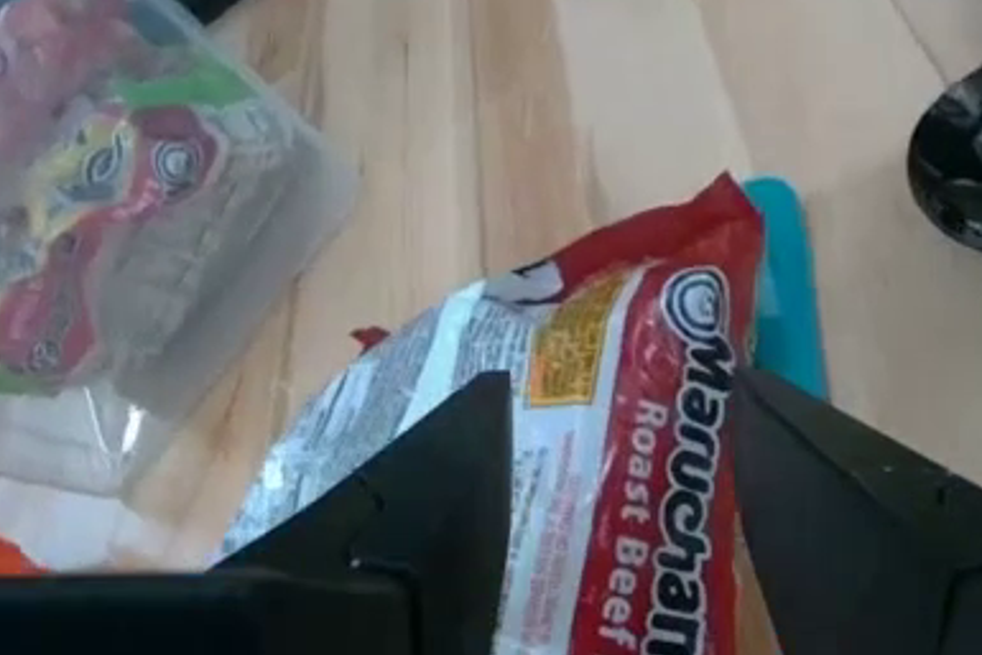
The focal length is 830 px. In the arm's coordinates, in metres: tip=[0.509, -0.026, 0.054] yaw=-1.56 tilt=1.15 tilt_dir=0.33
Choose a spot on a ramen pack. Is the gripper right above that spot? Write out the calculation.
Ramen pack: pixel (590, 475)
Going straight down, the gripper lands at: (804, 543)
Offset right in the picture ~ -0.019 m
Offset up in the picture ~ 0.003 m
Picture right, in the arm's axes = (cos(yaw), sin(yaw)) = (cos(-1.56), sin(-1.56)) = (0.011, -1.000)
Picture up, in the arm's axes = (-sin(yaw), cos(yaw)) = (1.000, 0.011)
Move = offset right * picture right + offset up * picture up = -0.019 * (0.011, -1.000) + 0.003 * (1.000, 0.011) = (0.003, 0.019) m
Target = tip + move = (0.509, -0.026) + (0.003, 0.019) = (0.512, -0.007) m
Length of the move = sqrt(0.003**2 + 0.019**2) = 0.019 m
Lined up (within 0.02 m)? 0.019 < 0.02, so yes
